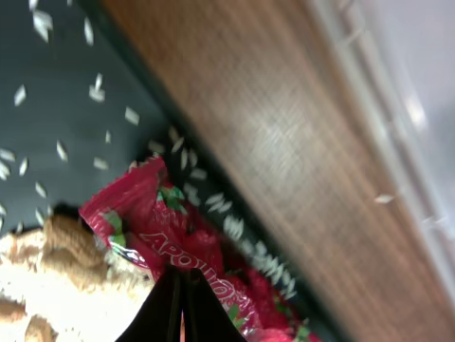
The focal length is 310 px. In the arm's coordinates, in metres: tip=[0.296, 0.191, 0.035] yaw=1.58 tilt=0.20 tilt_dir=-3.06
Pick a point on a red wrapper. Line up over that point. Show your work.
Red wrapper: at (139, 215)
Going straight down, the gripper lands at: (182, 251)
Error right in the picture ≈ -0.015 m
Error up in the picture ≈ 0.013 m
Picture right, in the arm's axes = (cos(yaw), sin(yaw)) = (cos(1.58), sin(1.58)) = (-0.009, 1.000)
Picture up, in the arm's axes = (-sin(yaw), cos(yaw)) = (-1.000, -0.009)
Move = error right × picture right + error up × picture up = -0.015 × (-0.009, 1.000) + 0.013 × (-1.000, -0.009) = (-0.013, -0.015) m
New position = tip + move = (0.296, 0.191) + (-0.013, -0.015) = (0.283, 0.176) m
Length of the move = √((-0.013)² + (-0.015)²) = 0.01985 m
Lined up to begin with (within 0.02 m)? 0.01985 < 0.02, so yes
